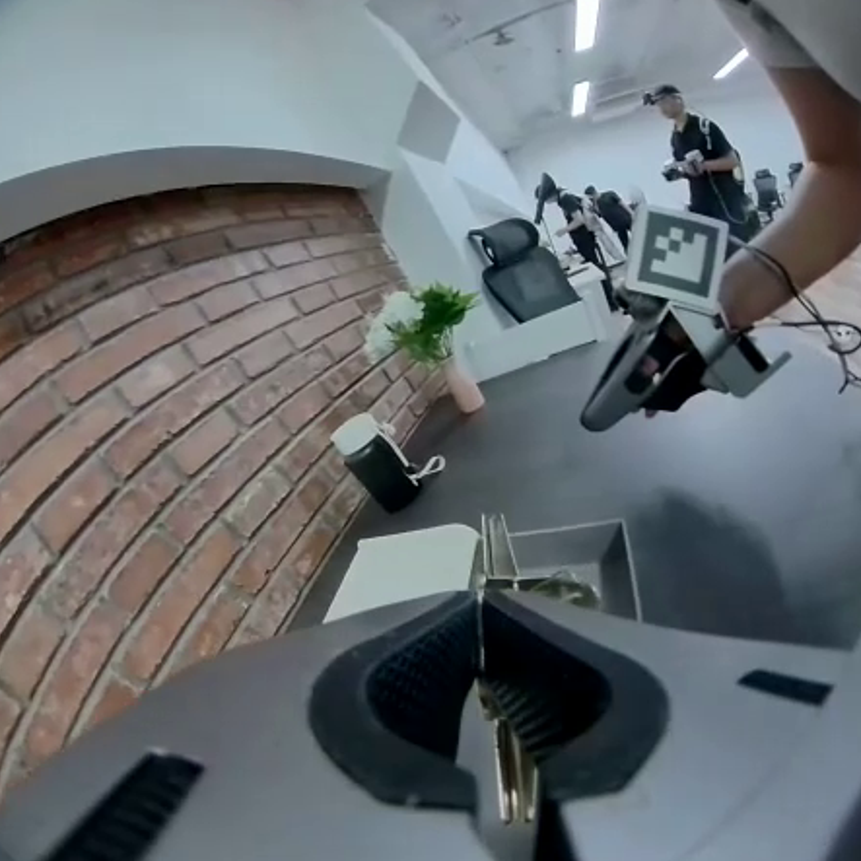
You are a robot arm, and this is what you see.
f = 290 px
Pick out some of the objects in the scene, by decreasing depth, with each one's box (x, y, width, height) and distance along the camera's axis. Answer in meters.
- black office chair: [468, 218, 111, 105], 0.925 m
- pink vase: [443, 360, 41, 54], 0.622 m
- green leafy plant: [365, 284, 113, 81], 0.494 m
- gray open box: [509, 519, 132, 101], 0.236 m

